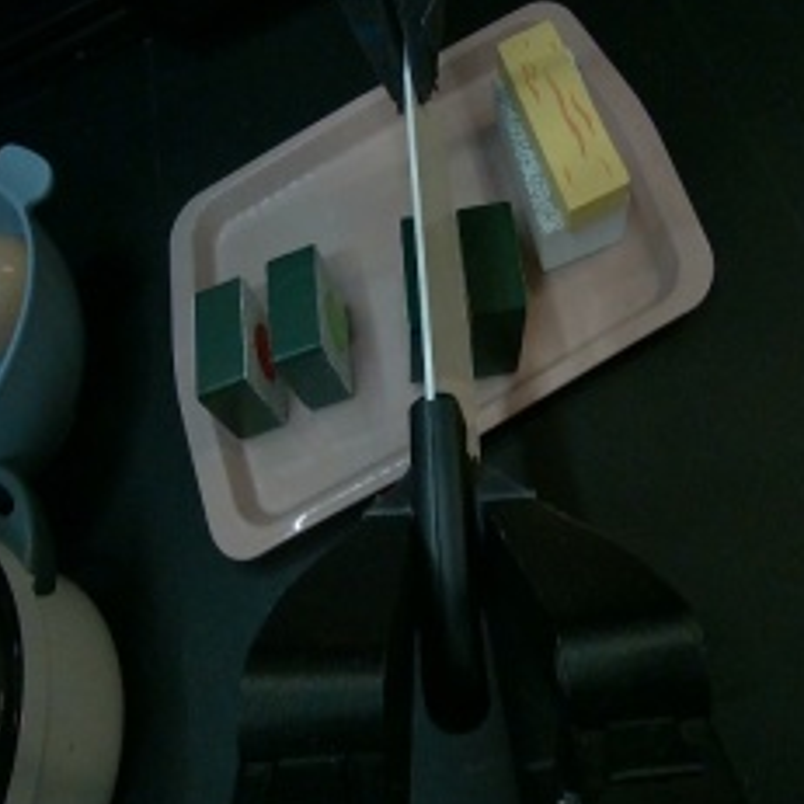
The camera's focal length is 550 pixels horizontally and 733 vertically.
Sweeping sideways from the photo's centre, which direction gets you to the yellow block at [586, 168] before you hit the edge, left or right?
right

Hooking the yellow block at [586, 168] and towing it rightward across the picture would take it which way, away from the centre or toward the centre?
away from the centre

